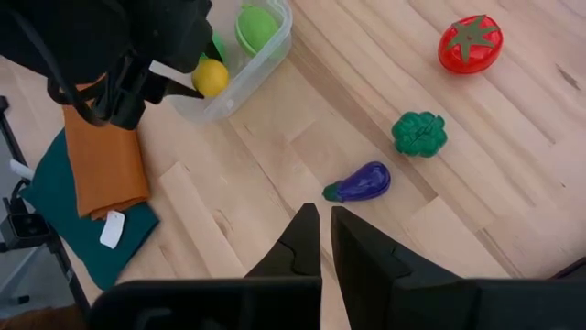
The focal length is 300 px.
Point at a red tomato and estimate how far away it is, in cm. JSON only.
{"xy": [472, 42], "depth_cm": 27.7}
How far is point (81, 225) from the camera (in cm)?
43.6
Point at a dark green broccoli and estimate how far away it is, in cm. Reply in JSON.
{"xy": [420, 134], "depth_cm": 27.6}
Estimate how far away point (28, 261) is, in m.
1.59
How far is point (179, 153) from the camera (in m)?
0.41
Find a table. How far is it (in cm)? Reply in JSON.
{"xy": [513, 211], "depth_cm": 28.9}
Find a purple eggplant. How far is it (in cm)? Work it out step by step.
Position in the image: (359, 181)
Edge pixels: (334, 201), (389, 170)
Span in the image = sqrt((389 - 334)^2 + (201 - 170)^2) = 63 px
True span: about 6.5 cm
Depth = focal length * true span / span in the image = 300 * 6.5 / 63 = 31.0 cm
